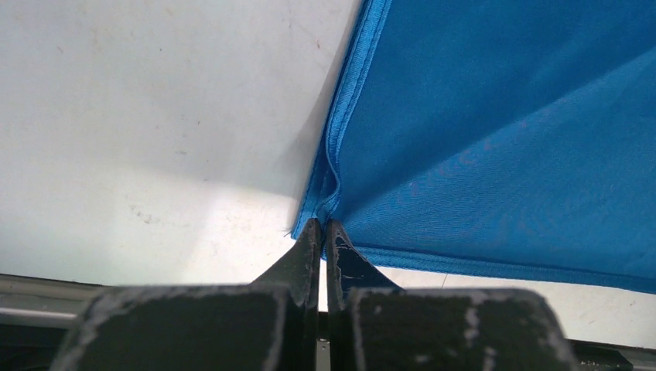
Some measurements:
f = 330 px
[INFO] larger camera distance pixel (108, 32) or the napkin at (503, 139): The napkin at (503, 139).
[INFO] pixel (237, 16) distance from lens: 115 millimetres.
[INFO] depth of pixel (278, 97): 133 millimetres.
